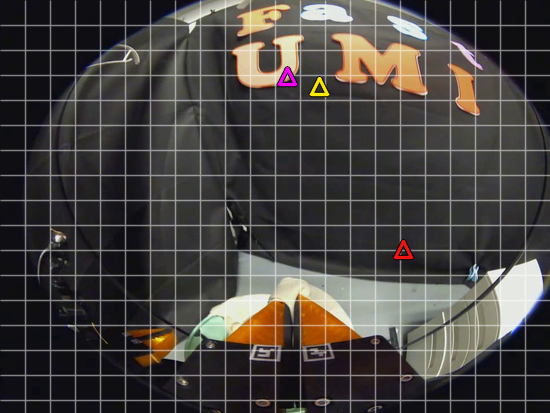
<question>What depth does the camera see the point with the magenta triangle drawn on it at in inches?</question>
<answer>~22.2 inches.</answer>
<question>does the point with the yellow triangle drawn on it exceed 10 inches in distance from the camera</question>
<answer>Yes.</answer>
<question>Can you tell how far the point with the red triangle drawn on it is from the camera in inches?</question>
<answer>~30.3 inches.</answer>
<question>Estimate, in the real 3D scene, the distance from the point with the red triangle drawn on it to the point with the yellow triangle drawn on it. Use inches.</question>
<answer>~38.3 inches.</answer>
